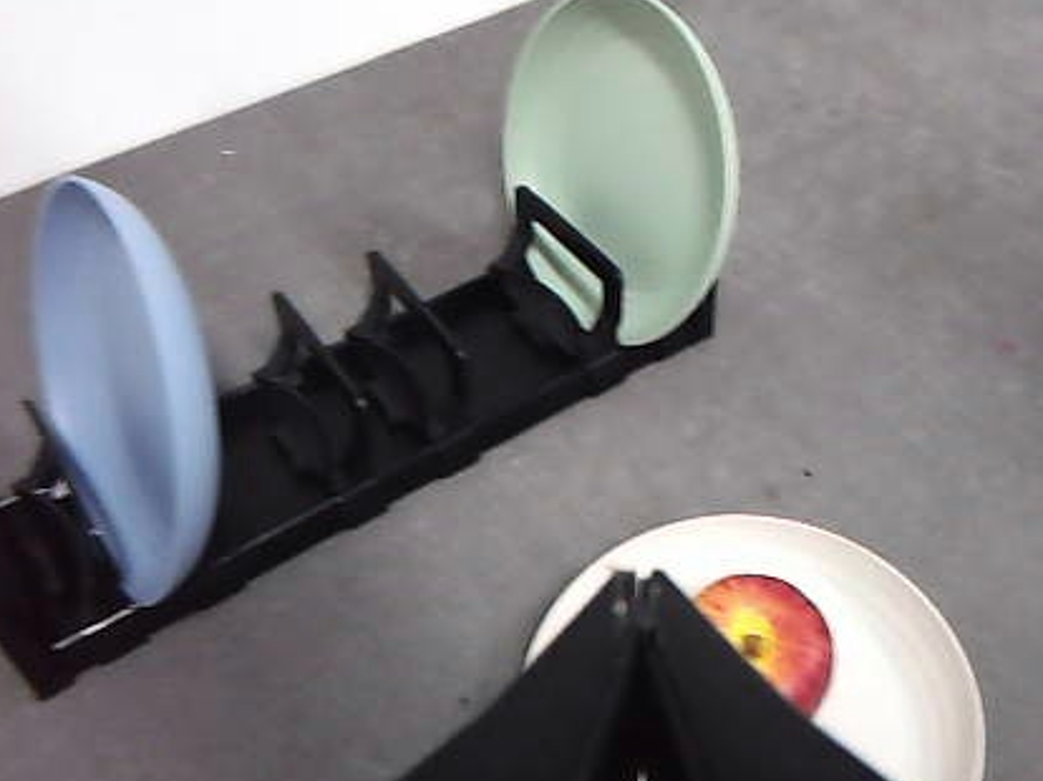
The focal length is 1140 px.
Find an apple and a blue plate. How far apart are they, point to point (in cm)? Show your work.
Apple: at (767, 621), depth ~ 54.4 cm
Blue plate: at (124, 374), depth ~ 56.9 cm
Gap in the image plane ~ 33.7 cm
Depth gap = 56.9 - 54.4 = 2.5 cm
Total distance = sqrt(gap in the image plane**2 + depth gap**2) = sqrt(33.7**2 + 2.5**2) = 33.8 cm
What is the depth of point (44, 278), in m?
0.57
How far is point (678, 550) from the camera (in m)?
0.57
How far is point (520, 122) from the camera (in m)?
0.69
